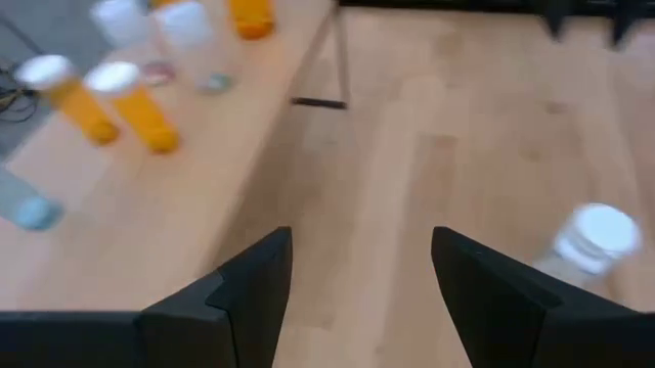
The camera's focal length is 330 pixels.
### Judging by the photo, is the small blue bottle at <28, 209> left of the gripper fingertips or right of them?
left

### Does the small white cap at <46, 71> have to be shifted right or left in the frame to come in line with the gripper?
right

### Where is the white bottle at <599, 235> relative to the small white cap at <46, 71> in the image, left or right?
right

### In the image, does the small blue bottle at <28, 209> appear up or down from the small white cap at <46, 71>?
down

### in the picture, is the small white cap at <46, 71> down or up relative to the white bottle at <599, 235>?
up

